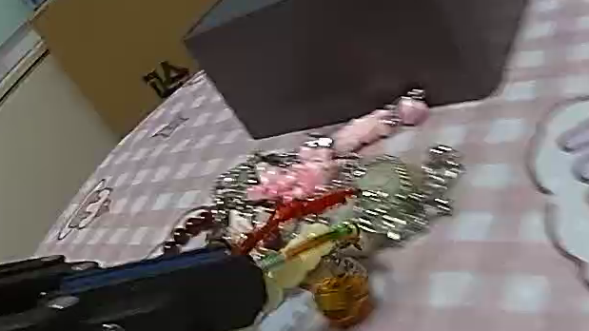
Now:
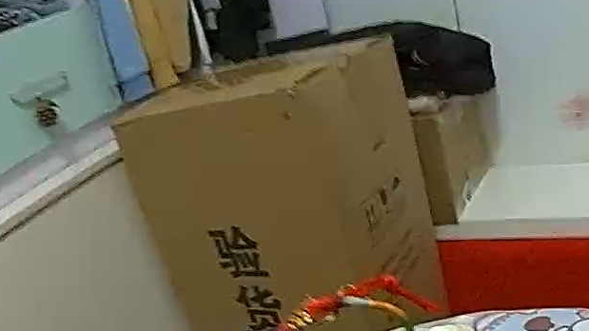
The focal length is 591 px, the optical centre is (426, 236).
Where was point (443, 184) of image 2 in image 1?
out of view
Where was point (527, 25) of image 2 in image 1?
out of view
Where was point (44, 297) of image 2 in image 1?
[10, 194]
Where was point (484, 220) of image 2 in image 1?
out of view
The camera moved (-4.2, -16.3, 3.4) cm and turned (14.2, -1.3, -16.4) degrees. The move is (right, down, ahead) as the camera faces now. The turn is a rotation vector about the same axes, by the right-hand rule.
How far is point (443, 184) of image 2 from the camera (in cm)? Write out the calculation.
Same point in image 1: out of view, so can't triangulate
Depth ≈ 122.4 cm
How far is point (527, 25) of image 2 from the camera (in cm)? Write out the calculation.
Same point in image 1: out of view, so can't triangulate
Depth ≈ 131.6 cm
